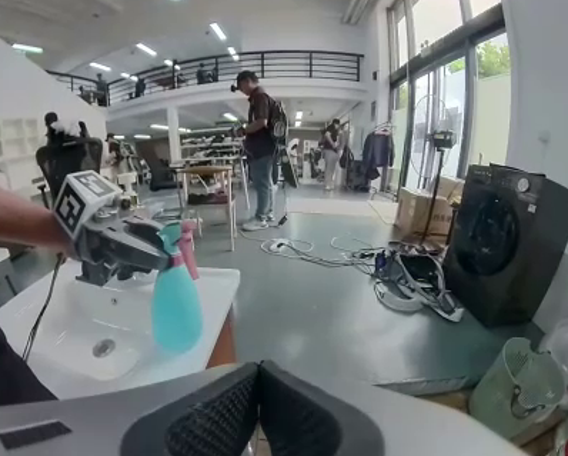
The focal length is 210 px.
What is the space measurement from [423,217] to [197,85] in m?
6.224

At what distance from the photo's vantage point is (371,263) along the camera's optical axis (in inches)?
70.35

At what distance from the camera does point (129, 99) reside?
5.162m

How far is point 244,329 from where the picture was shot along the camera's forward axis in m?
1.059

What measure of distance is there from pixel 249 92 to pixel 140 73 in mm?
6044

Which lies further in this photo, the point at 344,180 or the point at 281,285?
the point at 344,180

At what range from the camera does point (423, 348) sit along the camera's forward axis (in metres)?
0.945

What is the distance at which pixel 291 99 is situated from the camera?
6.043m

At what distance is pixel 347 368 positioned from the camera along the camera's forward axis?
0.856m

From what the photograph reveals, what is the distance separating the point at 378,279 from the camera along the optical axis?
156.4cm

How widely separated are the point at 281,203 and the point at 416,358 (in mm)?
2472

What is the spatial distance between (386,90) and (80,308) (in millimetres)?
6380

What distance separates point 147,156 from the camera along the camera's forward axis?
8.862ft

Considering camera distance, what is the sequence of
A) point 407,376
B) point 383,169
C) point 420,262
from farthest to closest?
point 383,169 > point 420,262 > point 407,376

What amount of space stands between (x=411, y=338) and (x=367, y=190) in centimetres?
512.9

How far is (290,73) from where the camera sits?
5717 millimetres

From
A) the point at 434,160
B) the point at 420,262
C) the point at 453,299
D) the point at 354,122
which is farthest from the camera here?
the point at 354,122

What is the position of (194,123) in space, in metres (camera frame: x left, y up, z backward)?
(2.782, 3.433, -6.348)

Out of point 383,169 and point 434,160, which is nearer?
point 434,160

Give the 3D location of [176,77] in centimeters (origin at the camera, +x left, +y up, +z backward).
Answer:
(301.7, 453.0, -532.3)

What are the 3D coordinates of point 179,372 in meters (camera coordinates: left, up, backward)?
(0.159, -0.222, -0.265)

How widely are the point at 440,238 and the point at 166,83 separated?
24.939ft

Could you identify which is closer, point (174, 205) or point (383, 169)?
point (174, 205)
